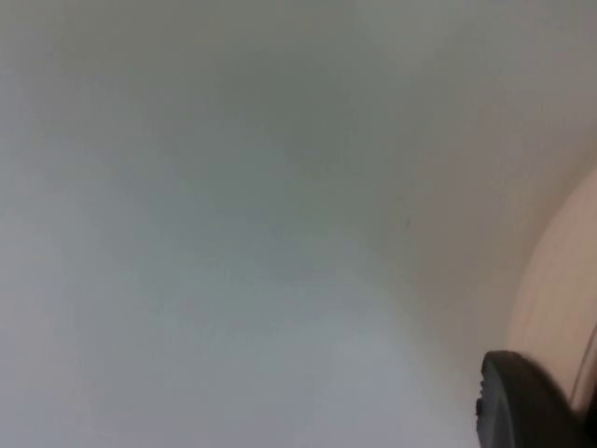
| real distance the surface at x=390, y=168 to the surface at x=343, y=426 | 81 millimeters |
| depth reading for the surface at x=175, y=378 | 172 millimeters |
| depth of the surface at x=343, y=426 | 179 millimeters |
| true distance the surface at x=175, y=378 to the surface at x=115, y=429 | 25 millimeters |
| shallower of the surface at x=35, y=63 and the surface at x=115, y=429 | the surface at x=35, y=63 |
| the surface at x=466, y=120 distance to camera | 159 millimeters |
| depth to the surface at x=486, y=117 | 159 millimeters |
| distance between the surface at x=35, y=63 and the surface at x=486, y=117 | 121 millimeters |
